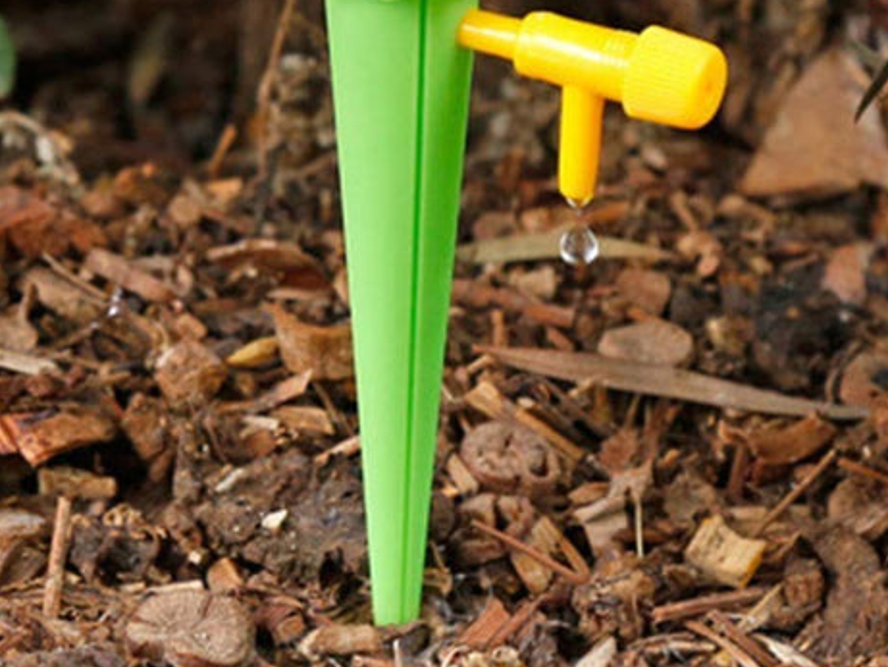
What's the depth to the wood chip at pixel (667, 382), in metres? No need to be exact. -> About 0.47 m.
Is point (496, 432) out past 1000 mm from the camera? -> No.
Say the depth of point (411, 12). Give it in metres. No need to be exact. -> Depth: 0.39 m.
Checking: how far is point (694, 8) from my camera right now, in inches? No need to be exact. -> It's roughly 21 in from the lens.
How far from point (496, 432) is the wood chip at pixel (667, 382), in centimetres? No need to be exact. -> 3 cm
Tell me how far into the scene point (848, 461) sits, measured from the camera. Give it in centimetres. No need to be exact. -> The camera is 46 cm from point (848, 461).
